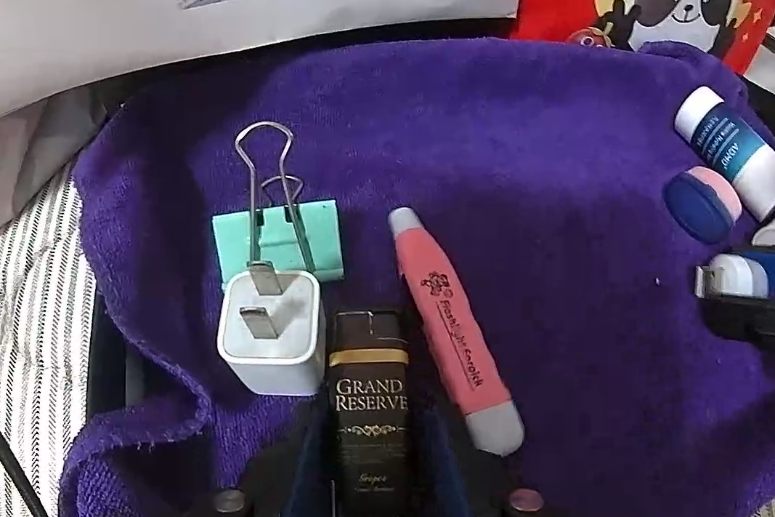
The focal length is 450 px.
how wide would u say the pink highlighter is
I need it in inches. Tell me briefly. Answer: From the image, the width of the pink highlighter is estimated at 0.6 inches.
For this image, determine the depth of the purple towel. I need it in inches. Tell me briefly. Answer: The estimated depth of the purple towel from the camera is 7.1 inches.
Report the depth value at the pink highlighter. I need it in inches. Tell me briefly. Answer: From the viewpoint of this photo, the pink highlighter is 4.9 inches away.
